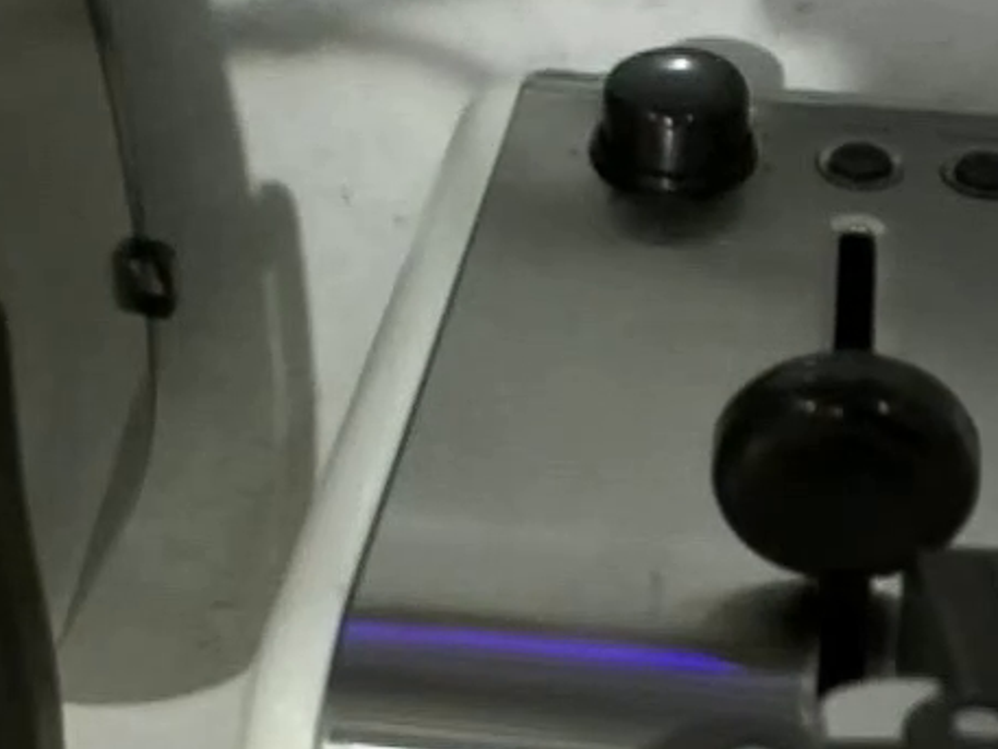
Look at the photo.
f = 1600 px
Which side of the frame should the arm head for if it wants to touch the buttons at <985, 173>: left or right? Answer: right
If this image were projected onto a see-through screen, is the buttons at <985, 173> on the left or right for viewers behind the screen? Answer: left
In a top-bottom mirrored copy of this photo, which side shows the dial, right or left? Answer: right
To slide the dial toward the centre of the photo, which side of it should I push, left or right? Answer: right
